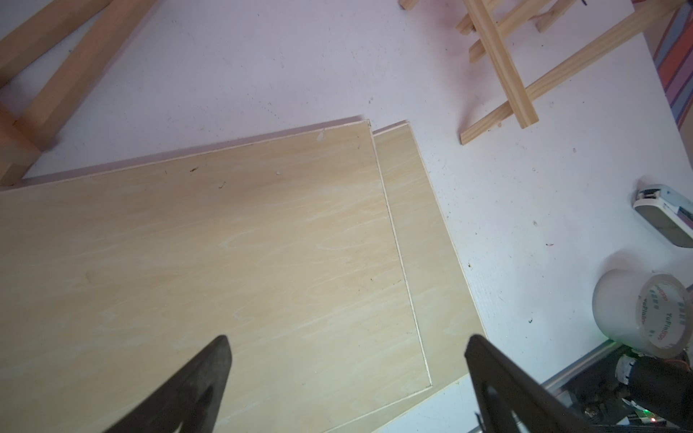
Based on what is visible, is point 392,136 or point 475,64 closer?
point 392,136

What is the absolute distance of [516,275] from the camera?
0.323 m

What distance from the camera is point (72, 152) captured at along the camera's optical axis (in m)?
0.244

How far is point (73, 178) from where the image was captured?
0.235m

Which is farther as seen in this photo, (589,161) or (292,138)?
(589,161)

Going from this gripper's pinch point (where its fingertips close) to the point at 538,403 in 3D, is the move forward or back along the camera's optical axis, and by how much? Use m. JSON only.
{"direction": "back", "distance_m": 0.033}

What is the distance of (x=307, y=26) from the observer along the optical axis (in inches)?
11.70

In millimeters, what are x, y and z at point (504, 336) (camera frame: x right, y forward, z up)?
(203, 314, -150)

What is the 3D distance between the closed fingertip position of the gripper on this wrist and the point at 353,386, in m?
0.224

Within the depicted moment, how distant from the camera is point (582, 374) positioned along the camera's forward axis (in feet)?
1.076

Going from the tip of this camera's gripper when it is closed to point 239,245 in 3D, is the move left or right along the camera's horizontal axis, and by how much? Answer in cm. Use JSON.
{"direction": "left", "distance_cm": 11.7}

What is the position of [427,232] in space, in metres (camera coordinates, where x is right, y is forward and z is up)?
(0.100, 0.303, -0.022)

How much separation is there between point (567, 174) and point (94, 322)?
59.4 centimetres

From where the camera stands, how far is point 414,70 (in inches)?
12.54

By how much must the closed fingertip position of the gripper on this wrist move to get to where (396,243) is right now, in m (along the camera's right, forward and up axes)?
(0.059, 0.197, 0.016)

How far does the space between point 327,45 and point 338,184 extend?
0.164 m

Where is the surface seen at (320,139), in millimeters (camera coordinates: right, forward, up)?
(-32, 287, 82)

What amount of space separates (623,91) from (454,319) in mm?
432

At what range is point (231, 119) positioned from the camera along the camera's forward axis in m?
0.274

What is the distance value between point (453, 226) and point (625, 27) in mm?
213

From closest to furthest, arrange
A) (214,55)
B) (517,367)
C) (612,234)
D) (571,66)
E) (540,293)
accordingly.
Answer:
1. (517,367)
2. (571,66)
3. (214,55)
4. (540,293)
5. (612,234)

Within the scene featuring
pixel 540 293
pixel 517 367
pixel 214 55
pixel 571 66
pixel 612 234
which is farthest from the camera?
pixel 612 234

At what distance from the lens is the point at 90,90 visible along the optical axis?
250 millimetres

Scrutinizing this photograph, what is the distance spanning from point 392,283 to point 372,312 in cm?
4.0

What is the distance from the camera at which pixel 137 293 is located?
0.243 m

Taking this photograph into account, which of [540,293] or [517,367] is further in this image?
[540,293]

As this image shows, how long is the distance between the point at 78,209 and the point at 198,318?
0.504 ft
